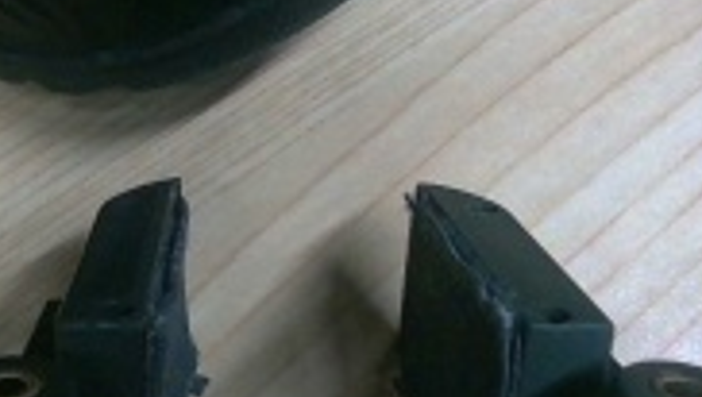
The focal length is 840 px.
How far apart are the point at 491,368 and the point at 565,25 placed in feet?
0.259

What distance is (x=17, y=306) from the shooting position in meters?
0.106

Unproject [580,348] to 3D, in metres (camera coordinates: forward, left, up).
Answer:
(0.073, -0.019, -0.013)

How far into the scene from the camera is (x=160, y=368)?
7.0cm

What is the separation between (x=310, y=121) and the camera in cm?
12.4

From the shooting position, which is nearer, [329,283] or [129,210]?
[129,210]

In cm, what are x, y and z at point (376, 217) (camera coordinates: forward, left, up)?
(11.9, -0.3, -0.3)

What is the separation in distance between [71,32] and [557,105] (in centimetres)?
7.4

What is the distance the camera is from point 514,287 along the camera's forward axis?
0.077 meters

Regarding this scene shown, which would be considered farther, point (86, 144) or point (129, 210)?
point (86, 144)

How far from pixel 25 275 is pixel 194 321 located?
24 millimetres

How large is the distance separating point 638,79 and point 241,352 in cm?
7.4

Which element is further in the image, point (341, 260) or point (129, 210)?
point (341, 260)

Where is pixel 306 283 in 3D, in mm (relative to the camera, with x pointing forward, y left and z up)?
(114, 6, -12)

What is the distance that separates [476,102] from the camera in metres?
0.130

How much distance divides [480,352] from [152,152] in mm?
61

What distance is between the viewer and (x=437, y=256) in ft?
0.283

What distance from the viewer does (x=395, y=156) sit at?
0.406 ft

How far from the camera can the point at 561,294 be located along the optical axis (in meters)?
0.077

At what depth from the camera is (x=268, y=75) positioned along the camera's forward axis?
0.415 ft
